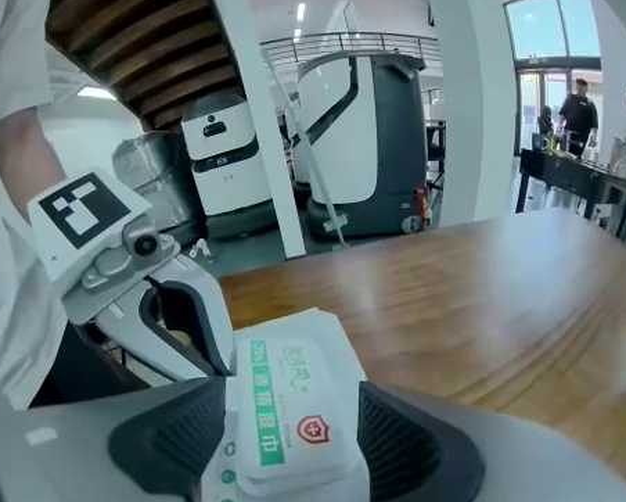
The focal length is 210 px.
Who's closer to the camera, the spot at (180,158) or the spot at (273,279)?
spot at (273,279)
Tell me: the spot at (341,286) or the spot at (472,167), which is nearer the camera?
spot at (341,286)
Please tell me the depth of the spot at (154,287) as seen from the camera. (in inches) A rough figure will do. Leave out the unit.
5
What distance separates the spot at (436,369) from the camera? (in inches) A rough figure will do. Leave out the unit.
6
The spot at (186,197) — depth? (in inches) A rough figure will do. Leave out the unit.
64
